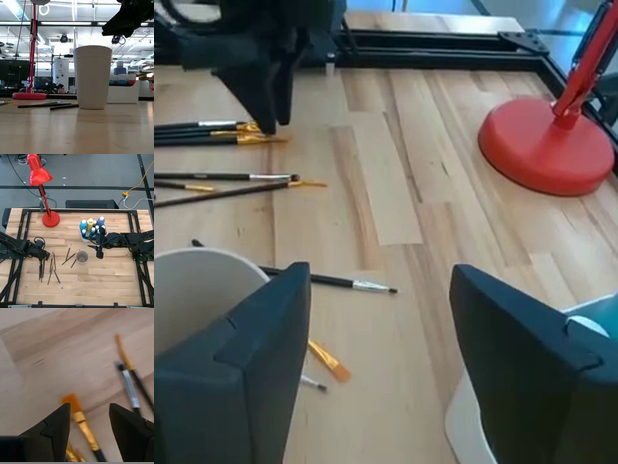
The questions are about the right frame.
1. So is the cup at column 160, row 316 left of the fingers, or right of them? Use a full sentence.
Relative to my fingers, the cup at column 160, row 316 is on my left.
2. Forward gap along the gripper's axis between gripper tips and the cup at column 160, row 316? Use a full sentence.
The along-axis distance from the fingertips to the cup at column 160, row 316 works out to 91 mm.
